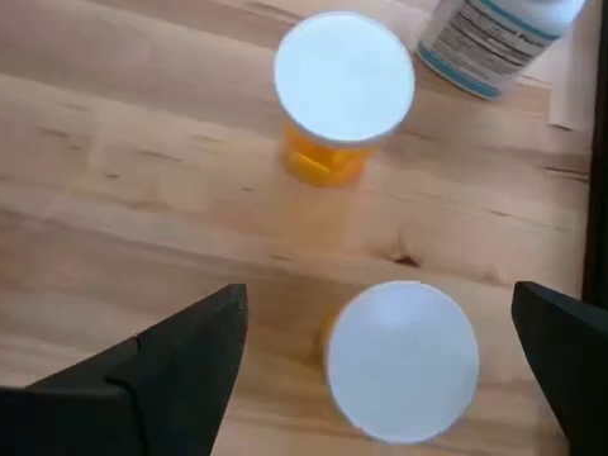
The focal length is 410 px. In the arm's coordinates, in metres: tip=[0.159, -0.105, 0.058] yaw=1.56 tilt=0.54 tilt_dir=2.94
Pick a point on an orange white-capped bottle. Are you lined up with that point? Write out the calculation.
Orange white-capped bottle: pixel (400, 360)
Where the gripper would land: (380, 298)
Gap right in the image ≈ 0.005 m
Gap up in the image ≈ -0.018 m
Image right, in the arm's axes = (cos(yaw), sin(yaw)) = (cos(1.56), sin(1.56)) = (0.011, 1.000)
Image up, in the arm's axes = (-sin(yaw), cos(yaw)) = (-1.000, 0.011)
Move = gap right × image right + gap up × image up = 0.005 × (0.011, 1.000) + (-0.018) × (-1.000, 0.011) = (0.018, 0.005) m
New position = tip + move = (0.159, -0.105) + (0.018, 0.005) = (0.177, -0.100) m
Distance to move = √(0.018² + 0.005²) = 0.019 m
Lined up (within 0.02 m)? 0.019 < 0.02, so yes
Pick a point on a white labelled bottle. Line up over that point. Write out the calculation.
White labelled bottle: pixel (495, 38)
Where the gripper would land: (380, 298)
Gap right in the image ≈ 0.054 m
Gap up in the image ≈ 0.105 m
Image right, in the arm's axes = (cos(yaw), sin(yaw)) = (cos(1.56), sin(1.56)) = (0.011, 1.000)
Image up, in the arm's axes = (-sin(yaw), cos(yaw)) = (-1.000, 0.011)
Move = gap right × image right + gap up × image up = 0.054 × (0.011, 1.000) + 0.105 × (-1.000, 0.011) = (-0.104, 0.055) m
New position = tip + move = (0.159, -0.105) + (-0.104, 0.055) = (0.055, -0.050) m
Distance to move = √((-0.104)² + 0.055²) = 0.118 m
Lined up before moving (within 0.02 m)? 0.118 ≥ 0.02, so no
